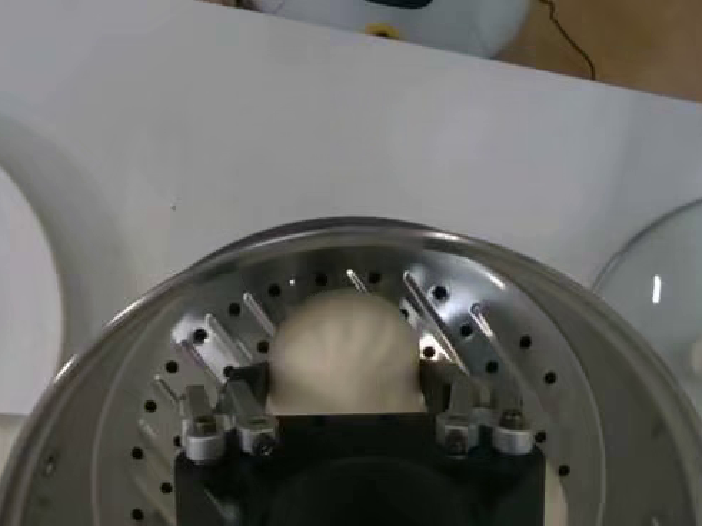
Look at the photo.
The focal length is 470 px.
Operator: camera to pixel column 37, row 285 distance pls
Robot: About 35cm.
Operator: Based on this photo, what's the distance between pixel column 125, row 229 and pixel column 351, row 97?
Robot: roughly 21cm
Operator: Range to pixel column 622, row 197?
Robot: 40cm from the camera.
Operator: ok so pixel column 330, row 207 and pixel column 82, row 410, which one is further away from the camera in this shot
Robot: Pixel column 330, row 207 is deeper.
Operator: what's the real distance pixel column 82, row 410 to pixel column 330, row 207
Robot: Best guess: 23cm.
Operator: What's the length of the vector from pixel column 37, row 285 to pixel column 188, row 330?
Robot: That's roughly 20cm.
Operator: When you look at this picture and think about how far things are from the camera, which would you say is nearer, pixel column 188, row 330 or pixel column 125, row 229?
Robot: Pixel column 188, row 330 is in front.
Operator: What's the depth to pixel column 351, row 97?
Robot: About 38cm from the camera.
